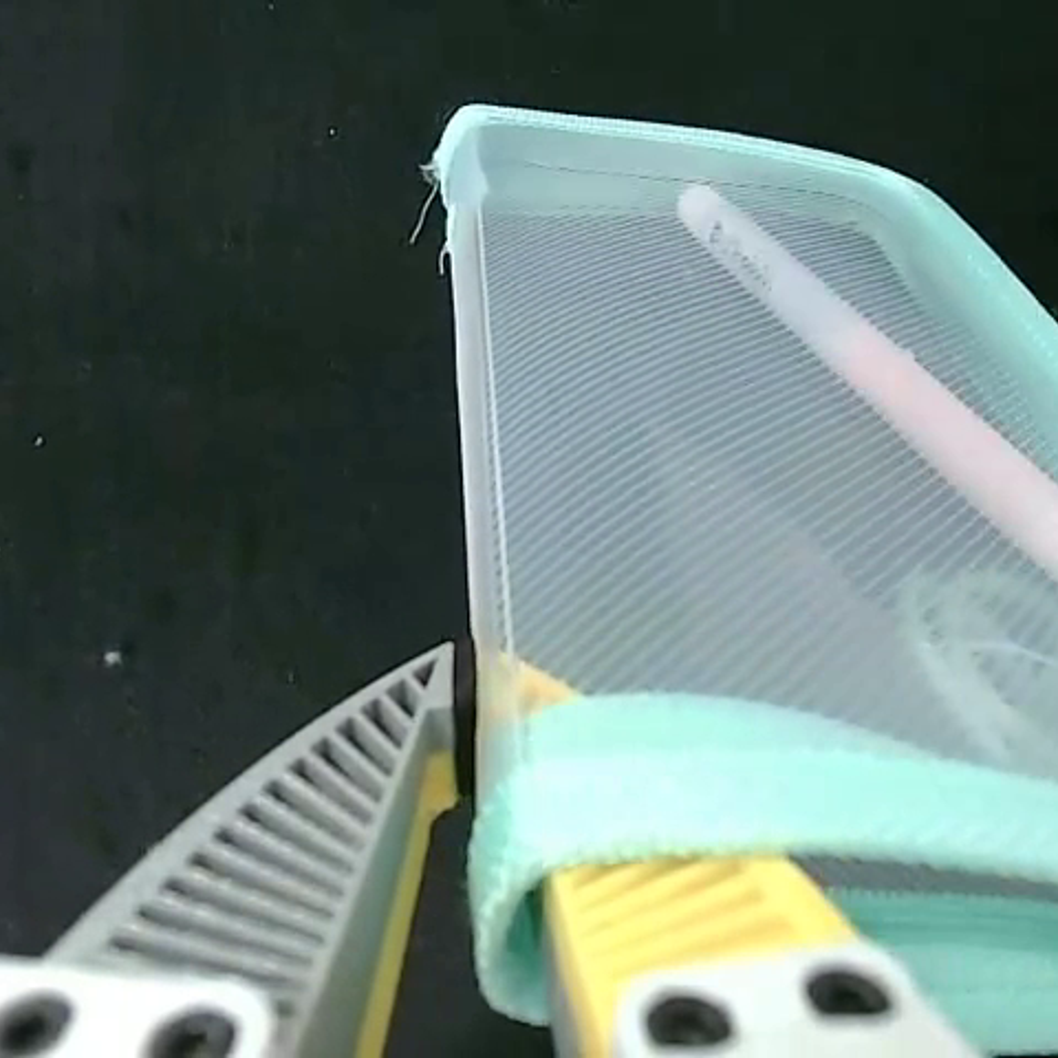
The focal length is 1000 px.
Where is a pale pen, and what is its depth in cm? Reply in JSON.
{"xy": [893, 400], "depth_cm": 20.4}
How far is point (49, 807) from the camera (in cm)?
26.2
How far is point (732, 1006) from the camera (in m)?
0.071
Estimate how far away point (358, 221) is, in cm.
26.5
